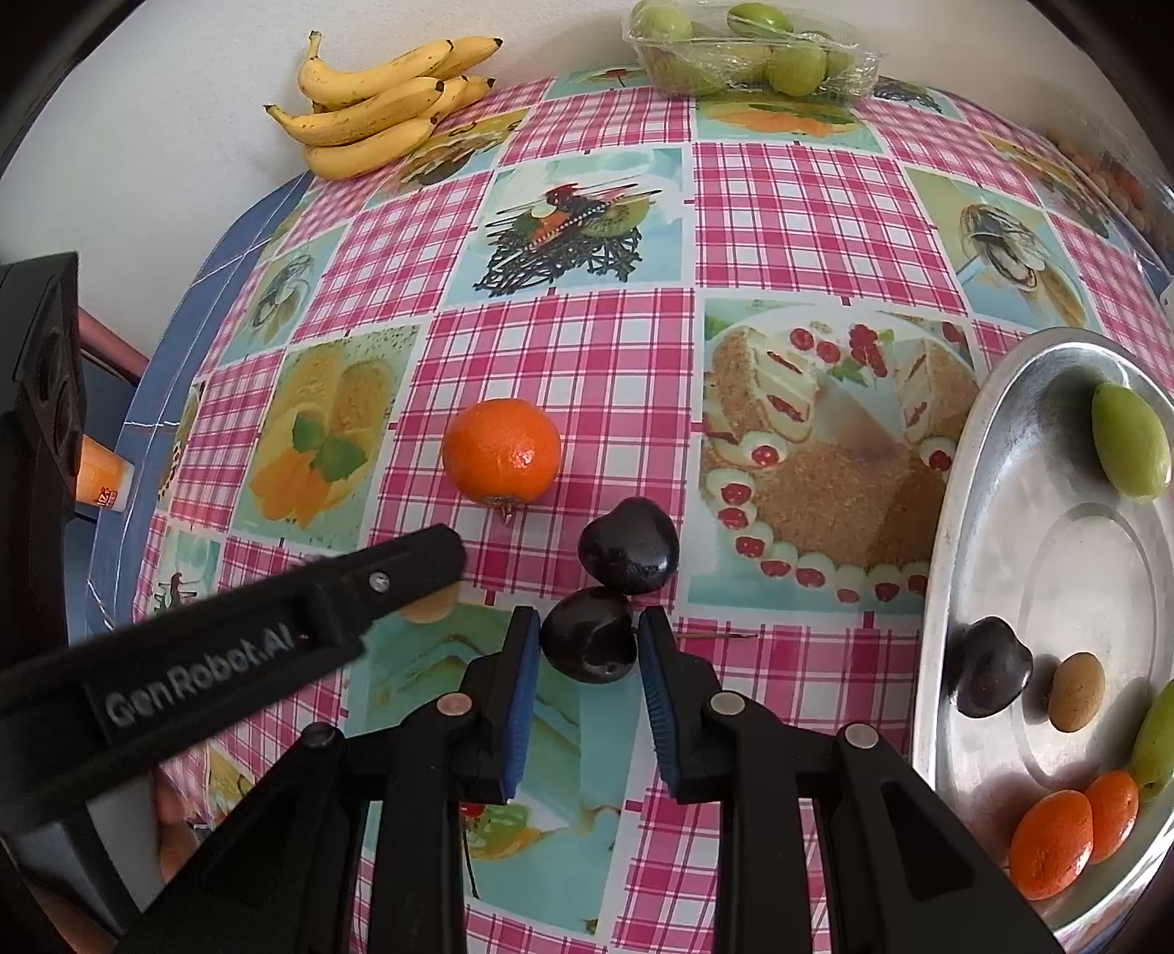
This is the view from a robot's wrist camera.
In this image, is the tangerine at (499,448) narrower than 0.69 in? (yes/no)
no
How far away does the tangerine at (499,448) sit from the point where this was shot?
approx. 5.0 in
